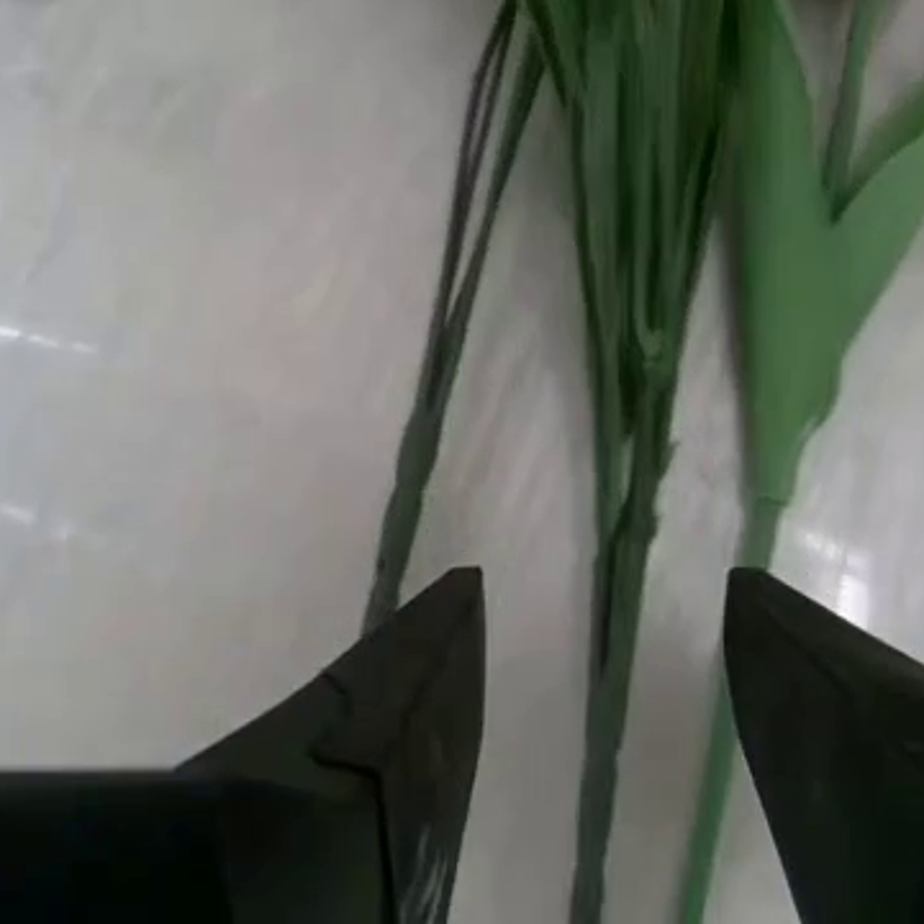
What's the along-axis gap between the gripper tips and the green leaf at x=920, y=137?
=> 8.0 centimeters
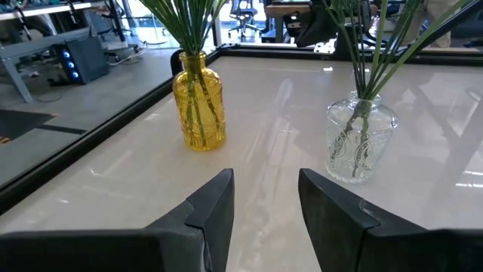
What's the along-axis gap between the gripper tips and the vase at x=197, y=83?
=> 21.4 centimeters
